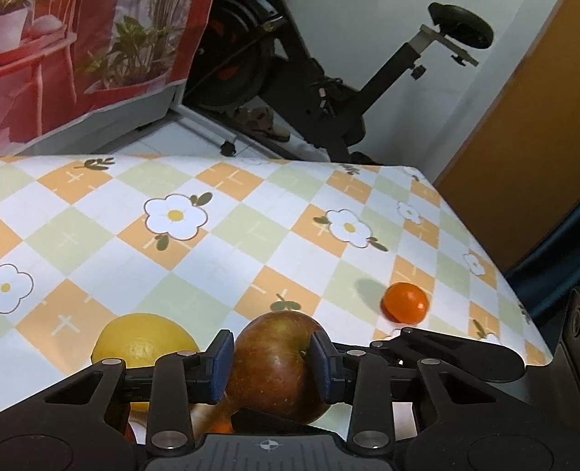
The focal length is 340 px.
Tell me the distance between the camera and the surface at (429, 222). It's 448 millimetres away.
Please tell me the depth of the surface at (312, 298) as seen from the camera. Estimated at 283 millimetres.
Check: the surface at (248, 115) nearer than 1000 millimetres to camera? No.
Give me the depth of the surface at (1, 224). About 207 millimetres from the camera.
Does the surface at (449, 128) sit beyond the 2000 millimetres mark from the camera? No.
depth of the surface at (29, 128) Roughly 610 millimetres.
